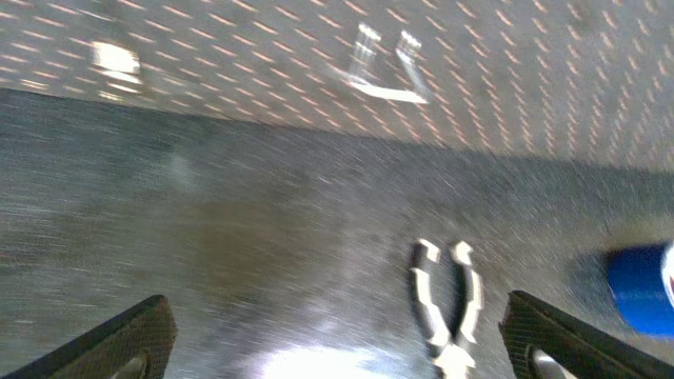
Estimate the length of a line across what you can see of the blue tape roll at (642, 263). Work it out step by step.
True size ≈ 7.9 cm
Edges: (640, 246), (640, 332)
Apparent size = 332 - 246 = 86 px
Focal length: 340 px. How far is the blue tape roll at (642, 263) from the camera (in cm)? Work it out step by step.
Distance = focal length * true size / apparent size = 340 * 7.9 / 86 = 31.2 cm
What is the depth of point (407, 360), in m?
0.27
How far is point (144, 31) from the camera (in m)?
0.22
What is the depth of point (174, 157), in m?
0.28
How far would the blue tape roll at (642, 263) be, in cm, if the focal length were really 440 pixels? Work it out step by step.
Distance = focal length * true size / apparent size = 440 * 7.9 / 86 = 40.4 cm
